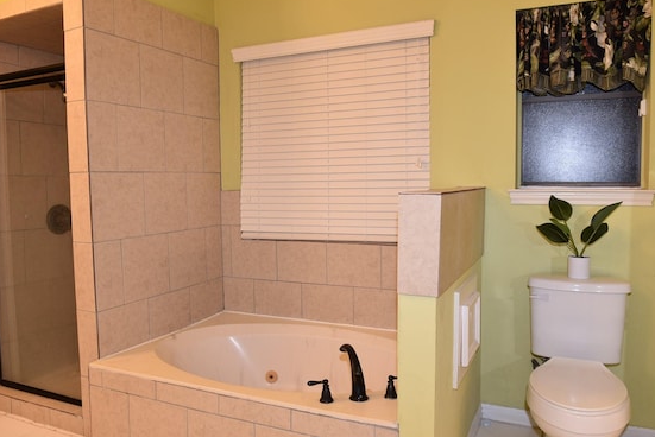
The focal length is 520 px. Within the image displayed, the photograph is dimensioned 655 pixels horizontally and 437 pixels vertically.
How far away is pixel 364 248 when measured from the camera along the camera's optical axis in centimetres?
294

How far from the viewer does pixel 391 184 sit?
9.36 feet

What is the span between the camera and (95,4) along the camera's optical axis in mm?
2437

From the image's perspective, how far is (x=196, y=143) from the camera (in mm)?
3092

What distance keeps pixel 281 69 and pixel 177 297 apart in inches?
58.4

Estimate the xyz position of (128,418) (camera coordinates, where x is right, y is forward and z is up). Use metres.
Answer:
(-0.93, 2.40, -0.93)

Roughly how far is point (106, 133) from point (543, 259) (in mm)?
2245

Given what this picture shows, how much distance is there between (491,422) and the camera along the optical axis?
8.94ft

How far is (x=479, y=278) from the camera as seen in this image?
8.72 ft

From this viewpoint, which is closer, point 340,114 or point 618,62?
point 618,62

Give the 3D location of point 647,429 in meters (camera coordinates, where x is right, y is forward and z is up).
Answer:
(1.52, 2.48, -1.00)

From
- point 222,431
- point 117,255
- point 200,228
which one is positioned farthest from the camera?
point 200,228

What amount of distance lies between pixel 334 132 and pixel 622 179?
1512 mm

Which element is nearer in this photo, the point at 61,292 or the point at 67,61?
the point at 67,61

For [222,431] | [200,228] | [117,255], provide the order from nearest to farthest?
[222,431]
[117,255]
[200,228]

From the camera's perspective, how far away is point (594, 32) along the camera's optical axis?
242 centimetres

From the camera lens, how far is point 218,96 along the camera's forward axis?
327cm

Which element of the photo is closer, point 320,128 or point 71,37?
point 71,37

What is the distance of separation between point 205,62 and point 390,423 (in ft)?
7.68

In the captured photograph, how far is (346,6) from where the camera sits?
290 centimetres

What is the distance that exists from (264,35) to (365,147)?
965 mm

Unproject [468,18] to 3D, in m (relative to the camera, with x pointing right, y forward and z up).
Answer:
(0.72, 2.64, 1.02)

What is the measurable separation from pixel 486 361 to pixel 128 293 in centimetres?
190
